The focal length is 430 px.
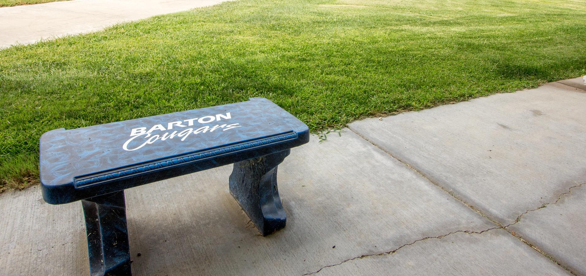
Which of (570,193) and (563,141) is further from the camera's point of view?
(563,141)

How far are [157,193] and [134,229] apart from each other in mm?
413

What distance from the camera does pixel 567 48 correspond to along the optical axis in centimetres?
785

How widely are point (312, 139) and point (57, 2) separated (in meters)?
9.56

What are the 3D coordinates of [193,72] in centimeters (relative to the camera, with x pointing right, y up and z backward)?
(-123, 81, -524)

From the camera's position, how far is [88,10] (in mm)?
9428

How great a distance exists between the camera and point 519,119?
4.50 meters

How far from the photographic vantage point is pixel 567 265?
244cm

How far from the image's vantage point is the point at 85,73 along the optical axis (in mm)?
5044

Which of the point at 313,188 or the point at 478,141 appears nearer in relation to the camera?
the point at 313,188

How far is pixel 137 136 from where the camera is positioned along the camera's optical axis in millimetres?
2280

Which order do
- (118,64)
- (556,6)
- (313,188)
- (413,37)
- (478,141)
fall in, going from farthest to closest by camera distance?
(556,6) > (413,37) > (118,64) > (478,141) > (313,188)

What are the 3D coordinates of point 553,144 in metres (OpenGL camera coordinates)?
(2.38, -0.06, -3.94)

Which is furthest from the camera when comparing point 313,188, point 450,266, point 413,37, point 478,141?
point 413,37

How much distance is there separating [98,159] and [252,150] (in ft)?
2.46

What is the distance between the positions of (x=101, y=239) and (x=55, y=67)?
3963 mm

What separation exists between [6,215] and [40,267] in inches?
24.7

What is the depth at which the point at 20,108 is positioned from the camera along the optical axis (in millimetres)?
3997

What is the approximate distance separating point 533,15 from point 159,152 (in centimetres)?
1236

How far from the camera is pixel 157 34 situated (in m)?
7.19

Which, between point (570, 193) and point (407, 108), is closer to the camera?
point (570, 193)

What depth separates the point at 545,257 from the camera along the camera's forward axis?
250 cm

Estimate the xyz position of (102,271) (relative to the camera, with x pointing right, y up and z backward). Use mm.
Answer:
(-968, -677, -2144)
